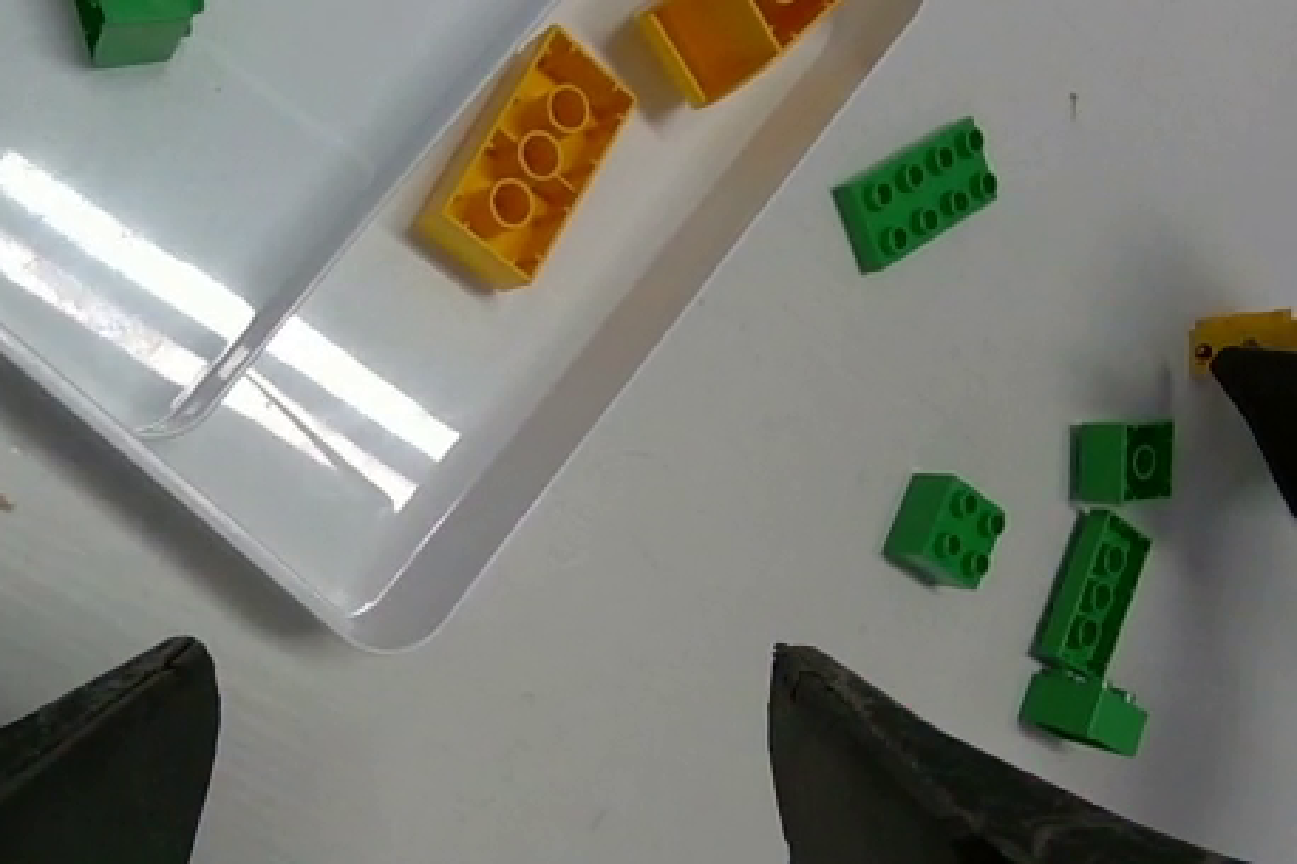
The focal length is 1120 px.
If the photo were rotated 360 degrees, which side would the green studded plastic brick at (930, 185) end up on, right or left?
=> right
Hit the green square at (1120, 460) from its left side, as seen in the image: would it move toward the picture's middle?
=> no
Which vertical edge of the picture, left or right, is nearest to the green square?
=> right
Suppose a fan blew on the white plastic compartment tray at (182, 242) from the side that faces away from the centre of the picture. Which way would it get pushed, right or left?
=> right
